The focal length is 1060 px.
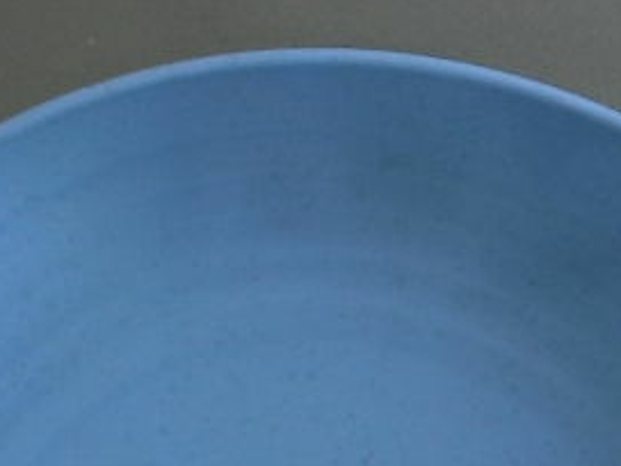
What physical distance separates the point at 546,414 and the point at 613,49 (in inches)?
2.73

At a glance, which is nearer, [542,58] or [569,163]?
[569,163]

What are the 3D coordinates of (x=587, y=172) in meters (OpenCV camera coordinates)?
(0.045, -0.010, 0.173)

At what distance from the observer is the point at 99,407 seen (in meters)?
0.189

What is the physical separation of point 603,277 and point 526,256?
0.043 ft

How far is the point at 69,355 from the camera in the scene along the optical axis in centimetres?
18.9

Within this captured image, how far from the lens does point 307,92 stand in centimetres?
17.6

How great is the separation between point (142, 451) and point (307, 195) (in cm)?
5.5

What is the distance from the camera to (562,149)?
6.77 inches

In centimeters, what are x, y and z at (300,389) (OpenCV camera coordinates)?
(-0.2, 2.8, 18.9)

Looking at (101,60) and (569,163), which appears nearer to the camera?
(569,163)

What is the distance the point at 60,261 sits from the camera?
0.187m

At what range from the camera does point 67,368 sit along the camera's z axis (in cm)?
18.9

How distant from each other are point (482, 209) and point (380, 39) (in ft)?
0.138

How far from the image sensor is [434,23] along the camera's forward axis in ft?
0.668

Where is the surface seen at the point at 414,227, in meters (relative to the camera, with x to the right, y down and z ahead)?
(0.018, -0.001, 0.186)

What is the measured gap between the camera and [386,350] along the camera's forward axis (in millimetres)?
188

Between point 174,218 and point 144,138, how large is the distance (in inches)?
0.63

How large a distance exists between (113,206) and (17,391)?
0.038 metres

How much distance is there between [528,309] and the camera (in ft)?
0.607
